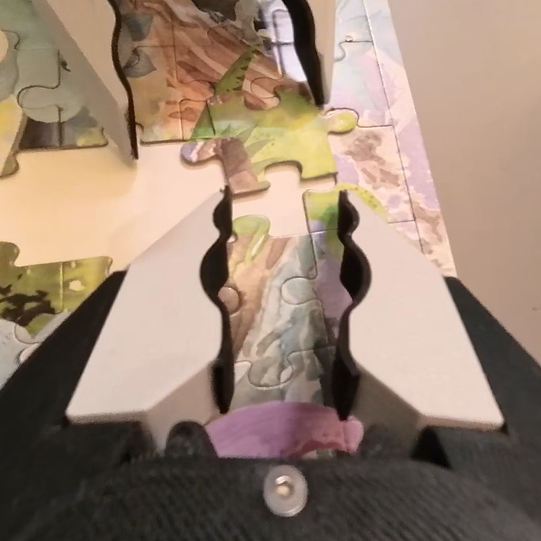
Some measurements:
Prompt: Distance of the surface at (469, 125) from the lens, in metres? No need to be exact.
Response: approx. 0.17 metres

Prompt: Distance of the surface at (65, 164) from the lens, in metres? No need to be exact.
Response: approx. 0.15 metres

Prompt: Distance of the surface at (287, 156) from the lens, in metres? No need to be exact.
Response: approx. 0.16 metres

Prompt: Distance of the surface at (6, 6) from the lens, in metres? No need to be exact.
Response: approx. 0.16 metres

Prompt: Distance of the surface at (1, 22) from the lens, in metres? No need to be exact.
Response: approx. 0.16 metres

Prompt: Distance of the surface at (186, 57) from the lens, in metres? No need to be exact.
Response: approx. 0.16 metres

